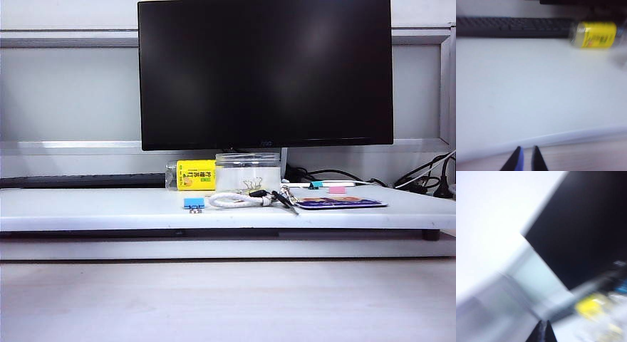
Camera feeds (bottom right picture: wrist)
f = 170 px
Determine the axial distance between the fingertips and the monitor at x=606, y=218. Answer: ~41.5 centimeters
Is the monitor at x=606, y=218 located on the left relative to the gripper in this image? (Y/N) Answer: N
